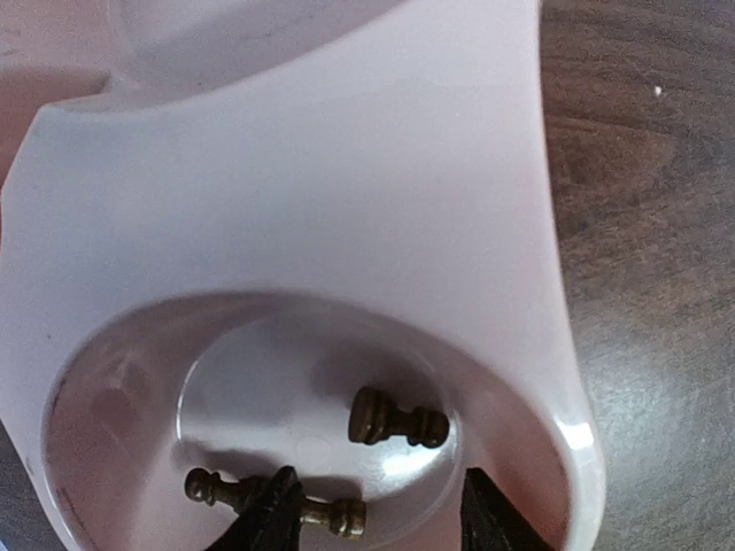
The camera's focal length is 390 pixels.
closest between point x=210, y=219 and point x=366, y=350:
Point x=210, y=219.
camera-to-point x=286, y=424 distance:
107mm.
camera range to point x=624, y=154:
98mm.
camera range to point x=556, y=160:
99mm.
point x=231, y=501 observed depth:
99mm.
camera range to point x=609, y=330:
109mm.
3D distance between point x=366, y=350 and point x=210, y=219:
62mm.
